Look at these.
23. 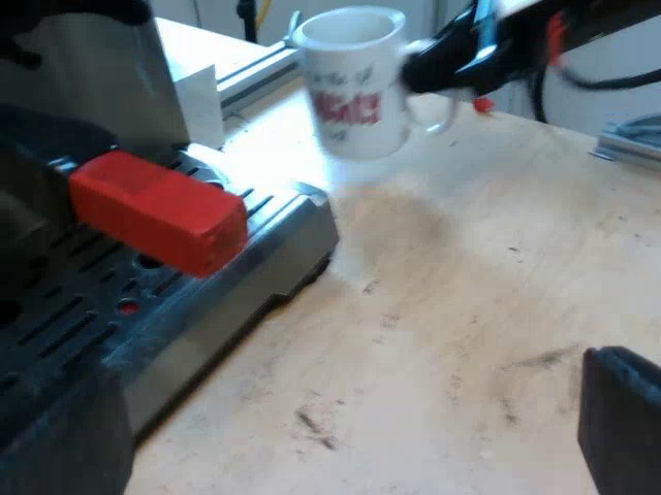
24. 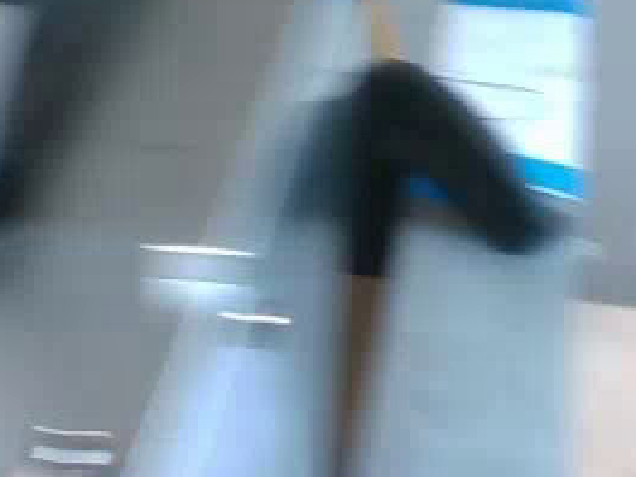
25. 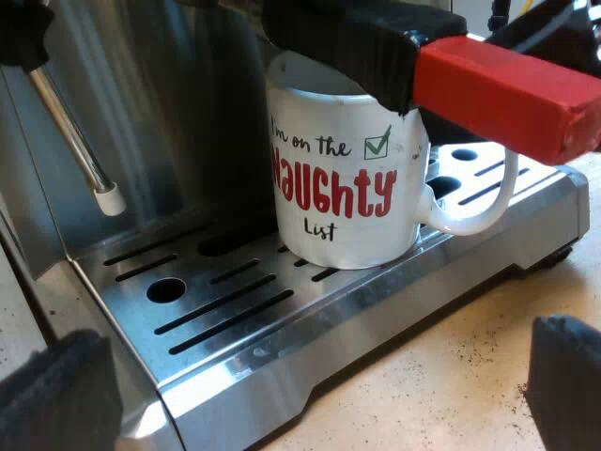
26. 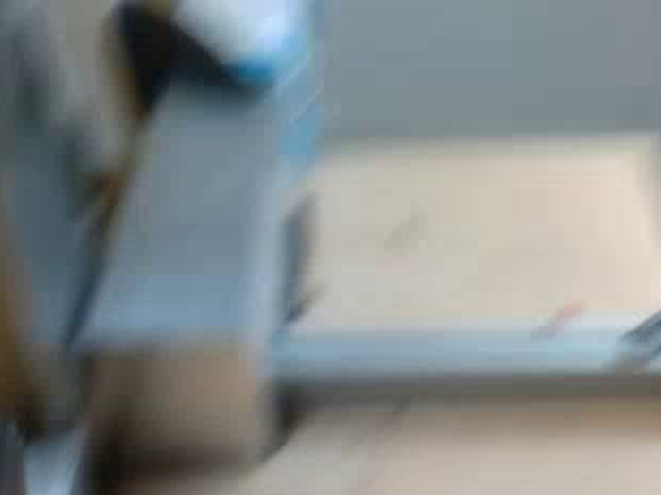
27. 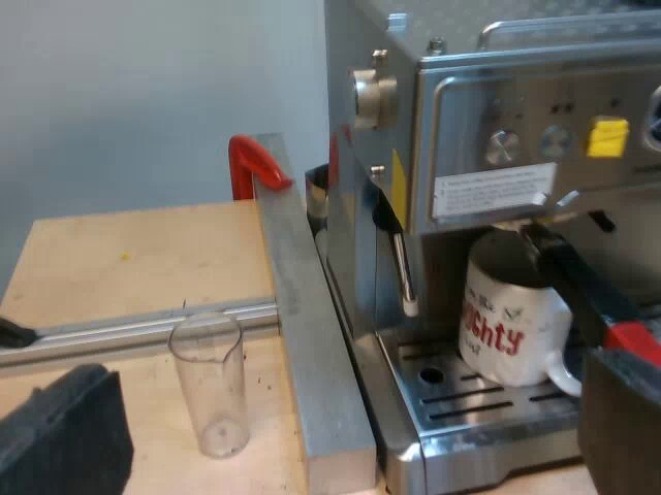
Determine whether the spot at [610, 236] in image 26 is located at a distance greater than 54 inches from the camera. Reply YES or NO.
NO

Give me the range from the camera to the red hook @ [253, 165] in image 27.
30.6 inches

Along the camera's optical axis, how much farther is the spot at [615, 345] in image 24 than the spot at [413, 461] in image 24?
7.0 inches

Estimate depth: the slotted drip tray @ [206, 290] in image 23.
13.4 inches

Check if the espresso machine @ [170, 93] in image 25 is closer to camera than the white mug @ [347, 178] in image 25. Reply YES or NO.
NO

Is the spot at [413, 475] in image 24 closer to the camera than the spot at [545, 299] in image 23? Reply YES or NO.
NO

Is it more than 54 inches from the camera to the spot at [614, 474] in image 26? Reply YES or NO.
NO

